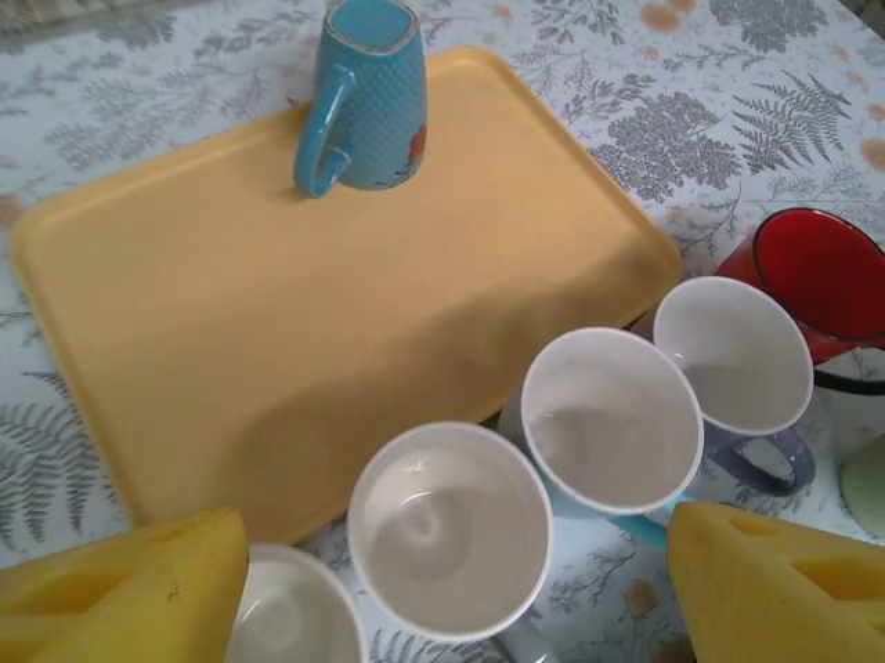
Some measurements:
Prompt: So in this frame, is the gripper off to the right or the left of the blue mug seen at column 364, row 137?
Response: Right.

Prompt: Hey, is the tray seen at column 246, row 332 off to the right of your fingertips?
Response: No.

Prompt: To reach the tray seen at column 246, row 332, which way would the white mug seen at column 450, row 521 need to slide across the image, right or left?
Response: Left.

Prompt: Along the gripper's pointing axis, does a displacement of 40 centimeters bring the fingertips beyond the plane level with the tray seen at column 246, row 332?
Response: Yes.

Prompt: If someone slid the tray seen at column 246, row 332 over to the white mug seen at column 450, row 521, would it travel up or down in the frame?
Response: Down.

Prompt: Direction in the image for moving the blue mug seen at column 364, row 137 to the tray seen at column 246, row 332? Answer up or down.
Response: Down.

